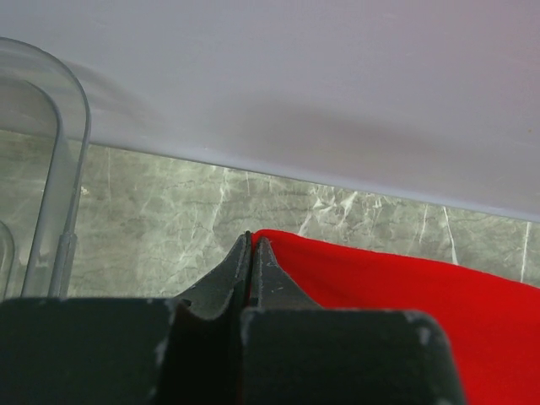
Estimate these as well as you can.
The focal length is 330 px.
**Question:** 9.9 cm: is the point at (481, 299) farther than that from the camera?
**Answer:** yes

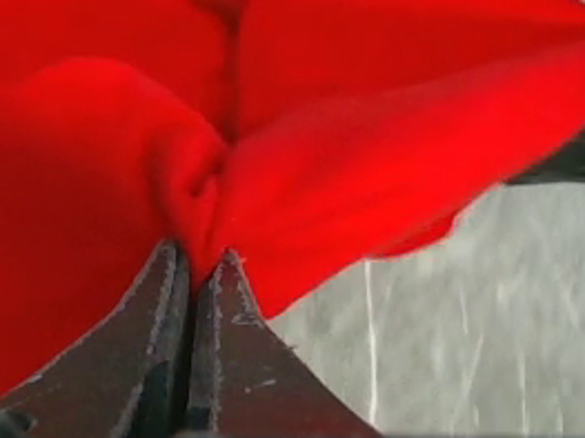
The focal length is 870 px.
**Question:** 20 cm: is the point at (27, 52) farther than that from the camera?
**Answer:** yes

